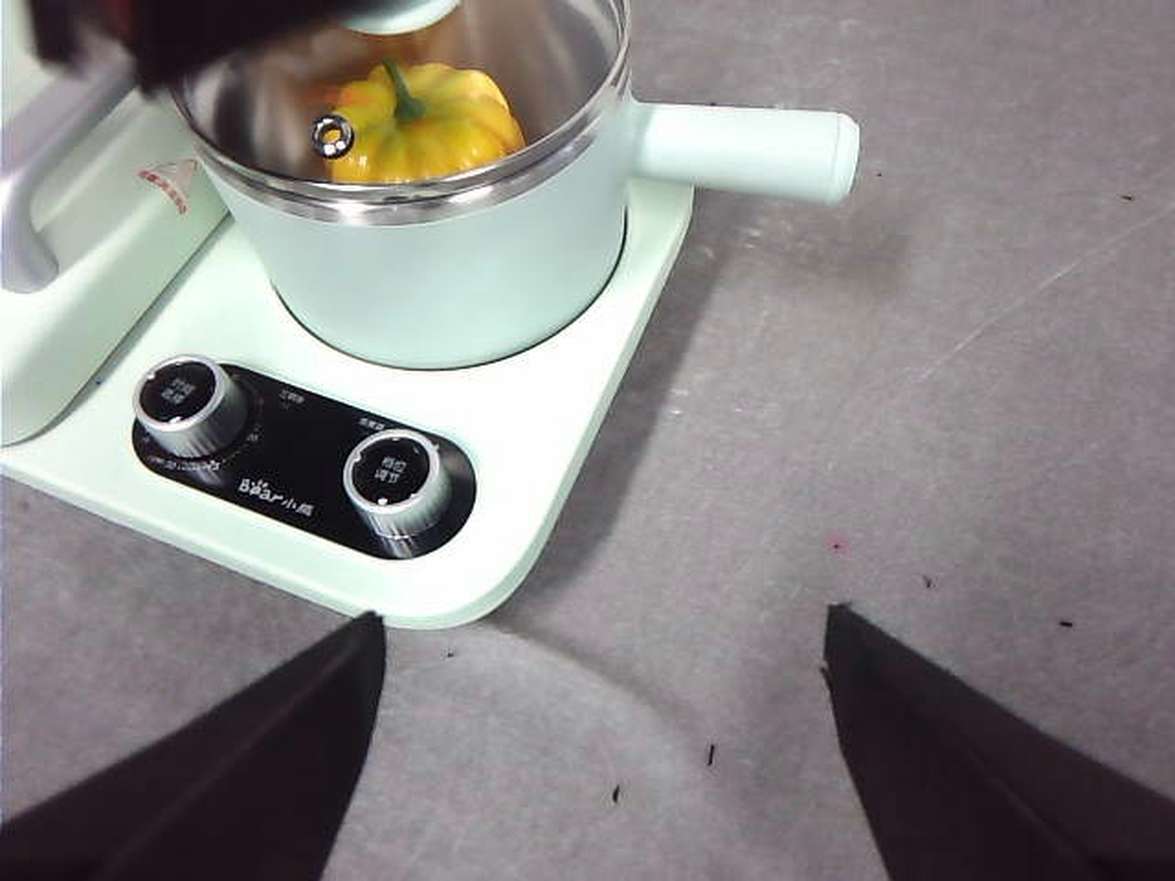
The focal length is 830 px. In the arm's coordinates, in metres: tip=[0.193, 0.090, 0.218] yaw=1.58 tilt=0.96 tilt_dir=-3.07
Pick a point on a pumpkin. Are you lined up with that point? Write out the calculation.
Pumpkin: at (421, 123)
Where the gripper would land if lowered straight down: (647, 838)
Offset right in the picture ≈ -0.076 m
Offset up in the picture ≈ 0.232 m
Picture right, in the arm's axes = (cos(yaw), sin(yaw)) = (cos(1.58), sin(1.58)) = (-0.009, 1.000)
Picture up, in the arm's axes = (-sin(yaw), cos(yaw)) = (-1.000, -0.009)
Move = offset right * picture right + offset up * picture up = -0.076 * (-0.009, 1.000) + 0.232 * (-1.000, -0.009) = (-0.231, -0.078) m
Target = tip + move = (0.193, 0.090) + (-0.231, -0.078) = (-0.038, 0.012) m
Distance to move = sqrt((-0.231)^2 + (-0.078)^2) = 0.244 m
Lined up (within 0.02 m)? 0.244 >= 0.02, so no
